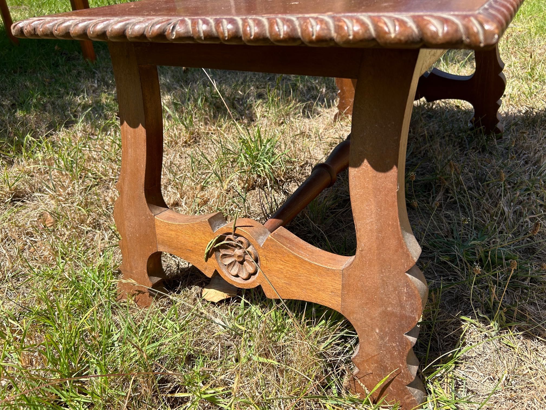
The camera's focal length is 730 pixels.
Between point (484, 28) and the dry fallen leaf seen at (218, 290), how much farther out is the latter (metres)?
0.453

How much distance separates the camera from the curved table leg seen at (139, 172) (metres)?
1.092

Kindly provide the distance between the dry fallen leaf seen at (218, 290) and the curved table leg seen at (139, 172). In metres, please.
0.241

